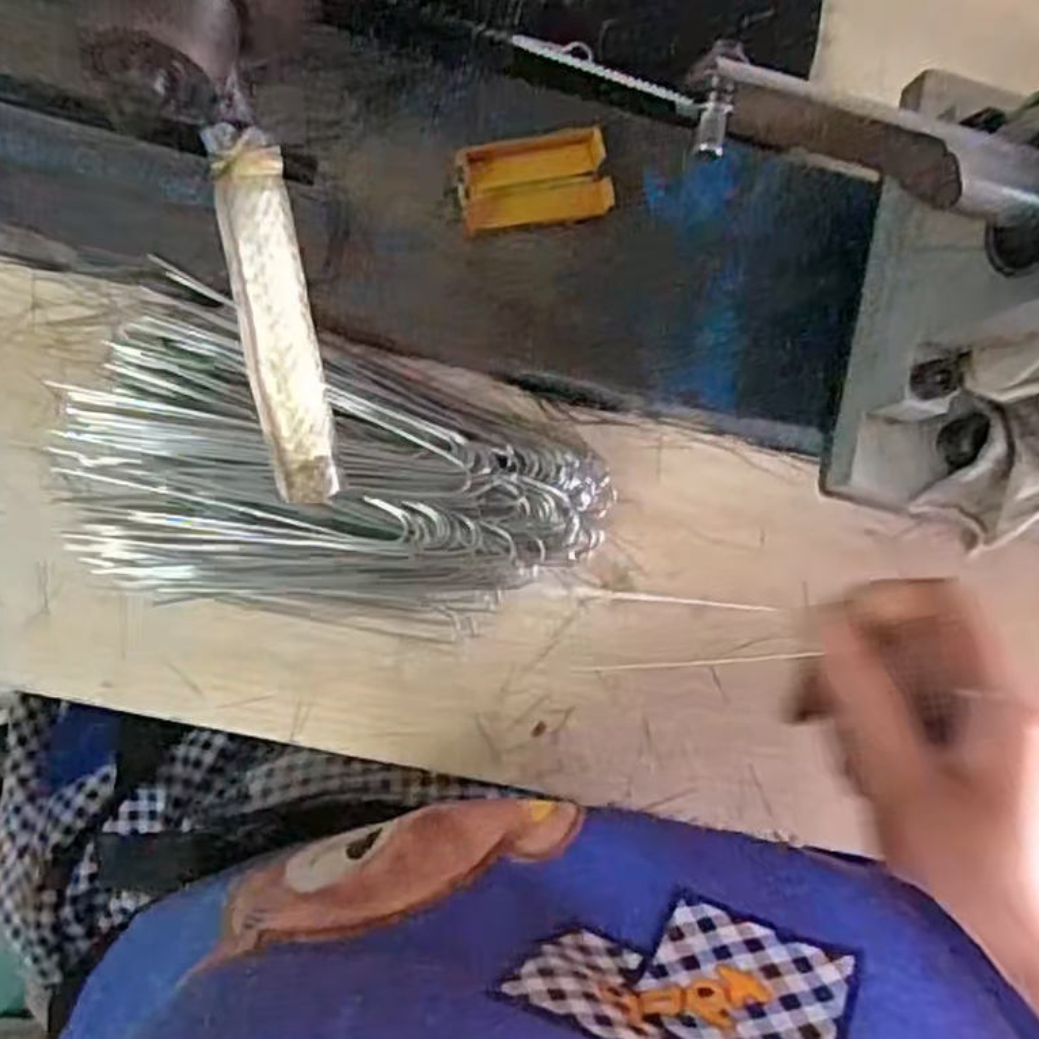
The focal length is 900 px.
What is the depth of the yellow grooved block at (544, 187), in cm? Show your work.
Edge pixels: (458, 204), (609, 177)
Actual size ≈ 5.5 cm
Apparent size = sqrt((609 - 458)^2 + (204 - 177)^2) = 153 px
Distance = focal length * actual size / apparent size = 900 * 5.5 / 153 = 32.4 cm
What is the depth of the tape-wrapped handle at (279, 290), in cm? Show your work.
Edge pixels: (236, 130), (312, 505)
Actual size ≈ 9.7 cm
Apparent size = sqrt((312 - 236)^2 + (505 - 130)^2) = 383 px
Distance = focal length * actual size / apparent size = 900 * 9.7 / 383 = 22.8 cm
